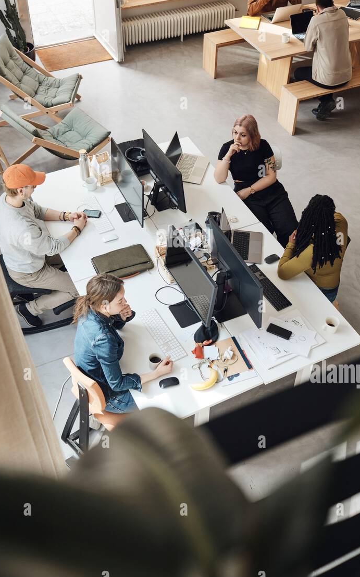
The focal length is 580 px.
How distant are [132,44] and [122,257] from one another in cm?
473

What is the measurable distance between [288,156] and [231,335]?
10.1 feet

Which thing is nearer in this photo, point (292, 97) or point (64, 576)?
point (64, 576)

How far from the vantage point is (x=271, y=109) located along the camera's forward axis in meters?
6.47

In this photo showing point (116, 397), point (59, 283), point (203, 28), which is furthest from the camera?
point (203, 28)

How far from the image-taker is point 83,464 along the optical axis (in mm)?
364

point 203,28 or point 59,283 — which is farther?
point 203,28

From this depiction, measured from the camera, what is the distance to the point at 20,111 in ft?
20.5

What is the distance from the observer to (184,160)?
14.8ft

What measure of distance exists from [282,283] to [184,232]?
2.57 ft

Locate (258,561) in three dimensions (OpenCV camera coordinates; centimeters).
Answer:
(5, 18, 38)

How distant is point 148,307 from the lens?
351cm

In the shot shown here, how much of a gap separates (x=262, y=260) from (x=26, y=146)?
10.7ft

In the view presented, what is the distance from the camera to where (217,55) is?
23.3ft

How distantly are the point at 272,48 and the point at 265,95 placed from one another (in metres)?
0.68

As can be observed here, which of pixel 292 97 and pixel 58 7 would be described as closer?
pixel 292 97

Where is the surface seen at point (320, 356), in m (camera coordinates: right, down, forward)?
(0.79, 0.38, 3.26)

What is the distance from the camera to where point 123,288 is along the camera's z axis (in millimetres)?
3109

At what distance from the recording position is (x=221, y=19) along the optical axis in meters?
7.62

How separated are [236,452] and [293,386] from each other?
0.07 m

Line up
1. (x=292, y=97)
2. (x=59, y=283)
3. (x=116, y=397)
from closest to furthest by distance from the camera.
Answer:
1. (x=116, y=397)
2. (x=59, y=283)
3. (x=292, y=97)

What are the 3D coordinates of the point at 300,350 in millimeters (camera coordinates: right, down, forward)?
(676, 349, 3263)

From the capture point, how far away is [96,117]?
627 cm
